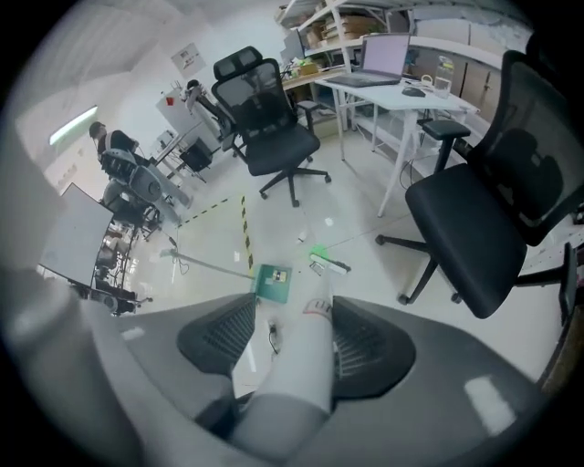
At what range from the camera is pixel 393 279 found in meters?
0.702

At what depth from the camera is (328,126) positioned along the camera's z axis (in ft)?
4.555

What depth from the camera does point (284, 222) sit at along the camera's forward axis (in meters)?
1.117

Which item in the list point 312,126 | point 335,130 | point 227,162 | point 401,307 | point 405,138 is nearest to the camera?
point 405,138

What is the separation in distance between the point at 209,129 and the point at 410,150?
323.2cm

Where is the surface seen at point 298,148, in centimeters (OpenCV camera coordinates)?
(2.5, -51.1, 77.8)

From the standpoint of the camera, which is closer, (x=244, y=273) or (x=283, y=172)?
(x=244, y=273)

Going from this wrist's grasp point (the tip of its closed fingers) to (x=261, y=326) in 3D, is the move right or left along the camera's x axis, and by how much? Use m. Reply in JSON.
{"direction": "left", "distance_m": 0.216}

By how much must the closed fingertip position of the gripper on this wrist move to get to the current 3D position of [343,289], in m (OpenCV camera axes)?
(0.303, 0.305, 0.666)

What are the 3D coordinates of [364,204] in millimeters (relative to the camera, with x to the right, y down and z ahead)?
(531, -197, 974)

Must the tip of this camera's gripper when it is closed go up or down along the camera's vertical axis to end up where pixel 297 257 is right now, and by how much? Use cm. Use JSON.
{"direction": "down", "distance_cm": 13.7}

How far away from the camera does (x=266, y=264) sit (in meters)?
0.911

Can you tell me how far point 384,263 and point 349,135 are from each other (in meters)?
1.514

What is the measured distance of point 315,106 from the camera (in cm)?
64.5

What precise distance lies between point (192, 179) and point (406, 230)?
3.240 meters

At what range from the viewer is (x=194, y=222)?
5.048ft

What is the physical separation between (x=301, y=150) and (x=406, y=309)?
1.138 meters

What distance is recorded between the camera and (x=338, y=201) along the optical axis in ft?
3.469

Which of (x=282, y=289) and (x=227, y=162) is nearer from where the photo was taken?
(x=282, y=289)

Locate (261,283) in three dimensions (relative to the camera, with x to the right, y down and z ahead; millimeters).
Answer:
(-229, 363, 901)

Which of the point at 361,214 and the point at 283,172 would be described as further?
the point at 283,172

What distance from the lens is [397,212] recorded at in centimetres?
86.6

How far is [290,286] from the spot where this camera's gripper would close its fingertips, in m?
0.831

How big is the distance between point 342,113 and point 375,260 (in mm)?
1657

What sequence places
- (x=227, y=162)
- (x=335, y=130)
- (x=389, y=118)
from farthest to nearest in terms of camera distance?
1. (x=227, y=162)
2. (x=335, y=130)
3. (x=389, y=118)

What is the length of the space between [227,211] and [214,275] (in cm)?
69.5

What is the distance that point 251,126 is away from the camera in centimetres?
91.3
